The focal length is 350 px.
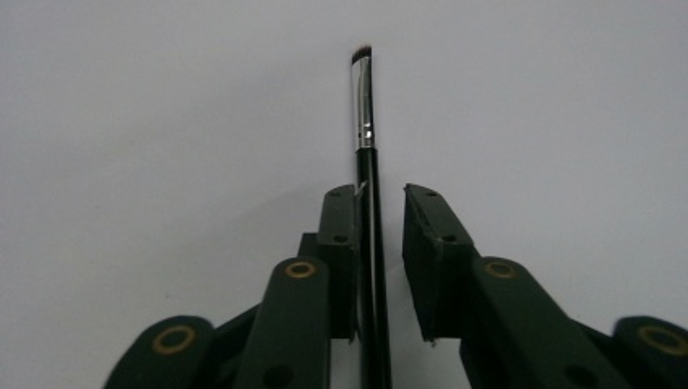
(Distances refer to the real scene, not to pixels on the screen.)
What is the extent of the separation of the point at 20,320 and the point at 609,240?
18.6 centimetres

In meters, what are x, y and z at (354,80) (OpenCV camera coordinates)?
(0.005, -0.045, 0.141)

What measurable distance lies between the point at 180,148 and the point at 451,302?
0.103m

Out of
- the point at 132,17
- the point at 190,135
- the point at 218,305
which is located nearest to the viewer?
the point at 218,305

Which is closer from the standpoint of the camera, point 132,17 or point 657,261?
point 657,261

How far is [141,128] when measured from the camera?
12.6 centimetres

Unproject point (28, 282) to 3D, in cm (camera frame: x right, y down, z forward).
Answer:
(-9.4, 2.7, 10.4)

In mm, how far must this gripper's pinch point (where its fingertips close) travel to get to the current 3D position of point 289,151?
39

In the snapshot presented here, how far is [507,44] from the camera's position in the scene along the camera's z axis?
15.3 centimetres

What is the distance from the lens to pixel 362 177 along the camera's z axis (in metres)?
0.119

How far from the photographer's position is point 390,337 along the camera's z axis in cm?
9.4

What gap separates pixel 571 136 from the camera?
0.136 meters

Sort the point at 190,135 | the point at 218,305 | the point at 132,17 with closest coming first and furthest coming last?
the point at 218,305, the point at 190,135, the point at 132,17

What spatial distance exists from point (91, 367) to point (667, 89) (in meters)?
0.232

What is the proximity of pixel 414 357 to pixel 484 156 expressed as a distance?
2.95 inches

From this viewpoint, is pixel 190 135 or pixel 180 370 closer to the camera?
pixel 180 370

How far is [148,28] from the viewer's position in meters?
0.145

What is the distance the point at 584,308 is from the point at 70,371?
0.500 ft

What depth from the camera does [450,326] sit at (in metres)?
0.075

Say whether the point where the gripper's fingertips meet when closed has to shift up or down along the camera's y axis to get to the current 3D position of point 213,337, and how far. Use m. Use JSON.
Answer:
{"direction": "down", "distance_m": 0.017}

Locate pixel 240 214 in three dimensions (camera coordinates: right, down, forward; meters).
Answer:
(-0.034, 0.007, 0.116)

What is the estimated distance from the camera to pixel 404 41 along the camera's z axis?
0.151 meters

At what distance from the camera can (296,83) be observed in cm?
13.8

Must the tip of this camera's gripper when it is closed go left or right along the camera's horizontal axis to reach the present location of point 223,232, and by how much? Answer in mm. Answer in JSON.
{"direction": "left", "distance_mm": 49}

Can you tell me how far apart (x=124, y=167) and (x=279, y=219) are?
0.188ft

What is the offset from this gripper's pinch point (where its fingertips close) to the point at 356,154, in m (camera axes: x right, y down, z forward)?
(-0.006, -0.021, 0.015)

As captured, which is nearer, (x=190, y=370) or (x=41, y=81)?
(x=190, y=370)
